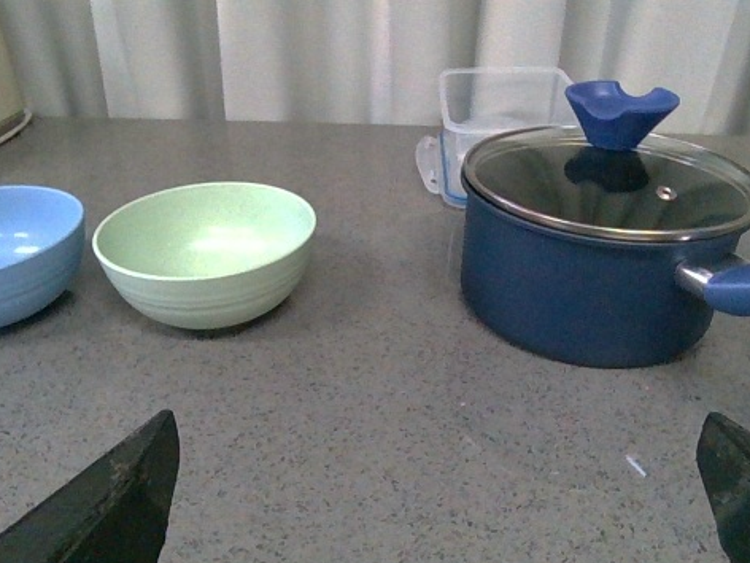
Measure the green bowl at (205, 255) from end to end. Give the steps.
Actual size ~ 12.3 cm
Edges: (96, 255), (309, 255)
Size in pixels = 309 - 96 = 213 px
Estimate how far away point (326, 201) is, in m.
0.57
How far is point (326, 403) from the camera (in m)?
0.33
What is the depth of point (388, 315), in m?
0.41
